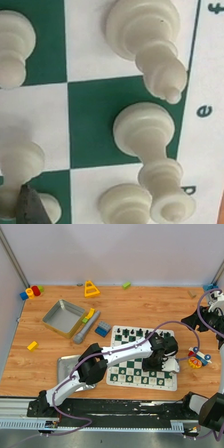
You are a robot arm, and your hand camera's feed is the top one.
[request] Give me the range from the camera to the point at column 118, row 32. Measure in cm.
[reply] 13.9 centimeters
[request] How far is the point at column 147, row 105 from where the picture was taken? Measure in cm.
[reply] 15.9 centimeters
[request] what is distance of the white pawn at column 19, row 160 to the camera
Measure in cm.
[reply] 15.1 centimeters
